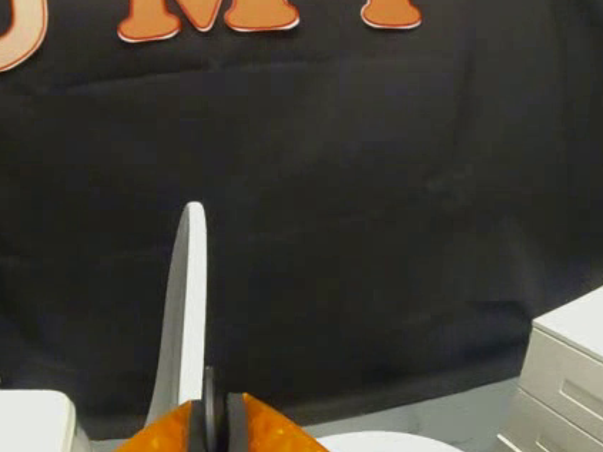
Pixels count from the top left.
### Estimate how far from the lens the surface at [214, 221] is. [m]
The surface at [214, 221] sits about 1.127 meters away.

### In this picture, how far from the camera is the surface at [402, 156]? [m]
I'd say 1.193 meters.

### Is the surface at [298, 170] less than 2 meters from the camera?
Yes.

